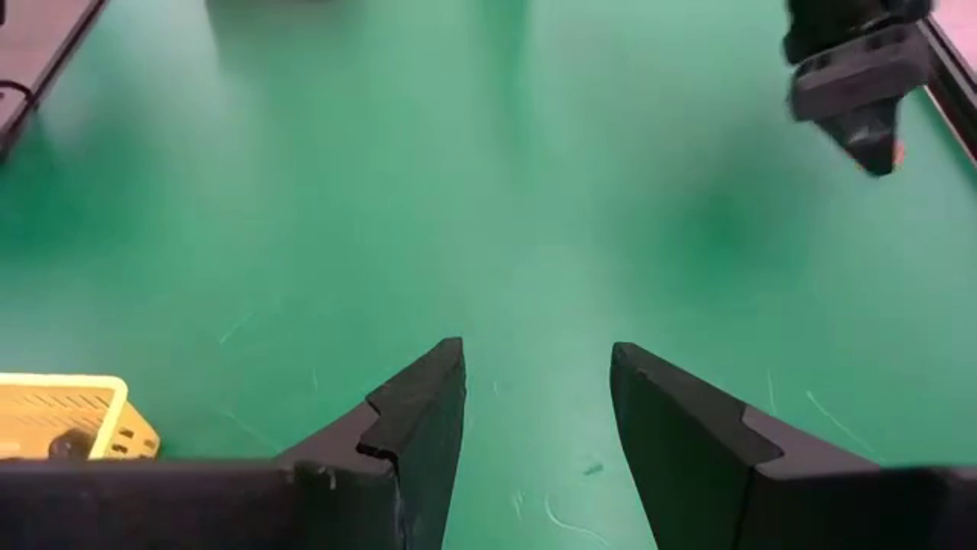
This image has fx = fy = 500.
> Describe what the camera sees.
The view looks past two dark gripper fingers onto a mostly bare green surface with light scratches. Part of a yellow container with something dark in it shows at the lower left. Another dark, blurry gripper-like part reaches in at the upper right.
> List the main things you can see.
Green surface, yellow container, dark gripper fingers, another dark gripper-like part
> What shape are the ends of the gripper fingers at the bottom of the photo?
Tapered and angular
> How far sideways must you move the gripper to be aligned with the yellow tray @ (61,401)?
Left 21.1 centimeters.
